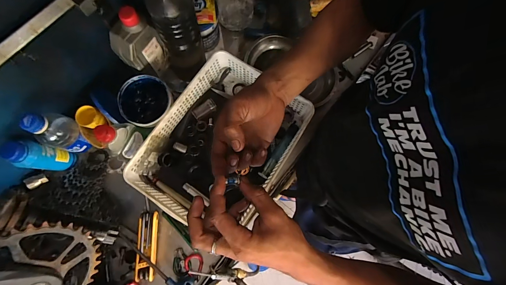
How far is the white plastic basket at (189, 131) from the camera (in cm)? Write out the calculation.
Endpoints: (261, 71), (157, 206)
Physical size ~ 36.0 cm
Size in pixels = sqrt((261 - 157)**2 + (206 - 71)**2) = 170 px
Focal length ~ 260 px
Distance from the camera = focal length * physical size / size in pixels = 260 * 36.0 / 170 = 55.1 cm
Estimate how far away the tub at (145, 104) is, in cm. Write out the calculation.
Endpoints: (117, 100), (172, 100)
Physical size ~ 11.9 cm
Size in pixels = 172 - 117 = 55 px
Distance from the camera = focal length * physical size / size in pixels = 260 * 11.9 / 55 = 56.3 cm
